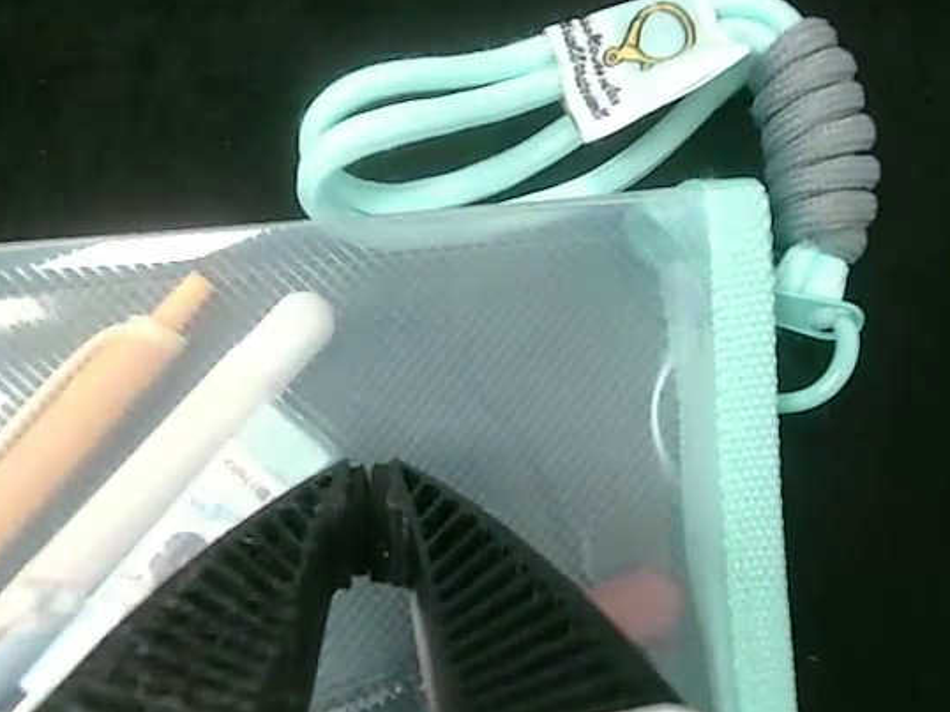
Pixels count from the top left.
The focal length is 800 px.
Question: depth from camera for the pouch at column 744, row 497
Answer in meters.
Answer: 0.133 m

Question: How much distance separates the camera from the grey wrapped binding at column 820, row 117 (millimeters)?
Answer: 134 mm

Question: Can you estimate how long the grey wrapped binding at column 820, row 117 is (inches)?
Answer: 1.6 in

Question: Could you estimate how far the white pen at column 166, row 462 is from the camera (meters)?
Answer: 0.139 m

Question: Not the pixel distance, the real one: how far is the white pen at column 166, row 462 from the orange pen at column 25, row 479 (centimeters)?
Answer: 2.4 cm

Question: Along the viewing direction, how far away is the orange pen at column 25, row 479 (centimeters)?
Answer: 13.8 cm

